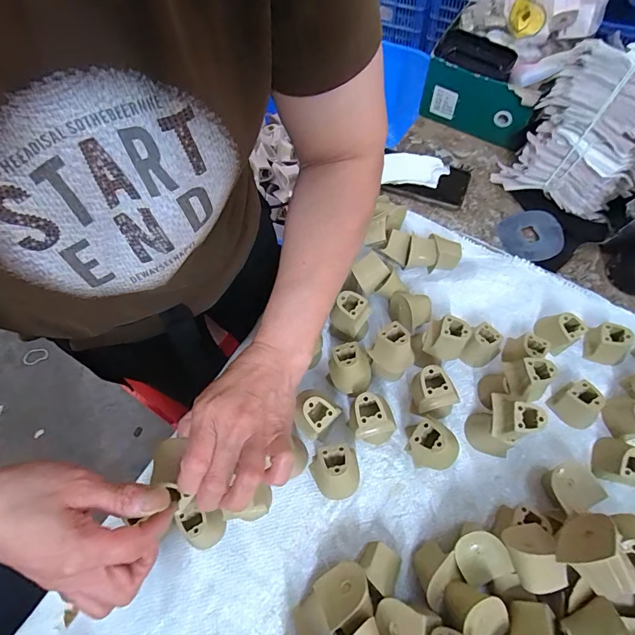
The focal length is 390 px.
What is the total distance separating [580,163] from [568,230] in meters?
0.08

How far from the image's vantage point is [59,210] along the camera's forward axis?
21.5 centimetres

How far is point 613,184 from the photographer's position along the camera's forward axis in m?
0.50

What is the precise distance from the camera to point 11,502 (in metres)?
0.21

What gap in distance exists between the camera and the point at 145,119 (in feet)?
0.68

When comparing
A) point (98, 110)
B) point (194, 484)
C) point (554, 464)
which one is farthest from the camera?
point (554, 464)

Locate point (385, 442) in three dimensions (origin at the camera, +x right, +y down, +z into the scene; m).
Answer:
(0.076, 0.139, 0.427)

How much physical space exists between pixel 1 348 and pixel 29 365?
112 mm

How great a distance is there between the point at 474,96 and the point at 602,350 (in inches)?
15.99

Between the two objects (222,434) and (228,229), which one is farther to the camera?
(228,229)

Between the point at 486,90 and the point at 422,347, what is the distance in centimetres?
41.0

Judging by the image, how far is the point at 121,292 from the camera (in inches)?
11.16

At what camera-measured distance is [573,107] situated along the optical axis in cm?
47.4

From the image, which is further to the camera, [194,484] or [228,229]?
[228,229]

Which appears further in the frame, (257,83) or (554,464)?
(554,464)

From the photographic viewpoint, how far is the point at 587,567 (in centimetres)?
28.5

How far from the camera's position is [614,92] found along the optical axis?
449 millimetres

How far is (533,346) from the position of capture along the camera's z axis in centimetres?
43.7

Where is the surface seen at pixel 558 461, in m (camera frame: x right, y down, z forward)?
(0.254, 0.152, 0.407)

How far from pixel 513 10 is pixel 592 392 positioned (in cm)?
56.2

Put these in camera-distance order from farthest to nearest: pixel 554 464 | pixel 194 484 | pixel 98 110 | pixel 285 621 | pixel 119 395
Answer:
pixel 119 395 → pixel 554 464 → pixel 285 621 → pixel 194 484 → pixel 98 110

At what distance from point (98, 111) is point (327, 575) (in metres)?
0.39

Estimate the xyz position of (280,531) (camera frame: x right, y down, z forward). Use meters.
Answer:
(-0.038, 0.218, 0.393)
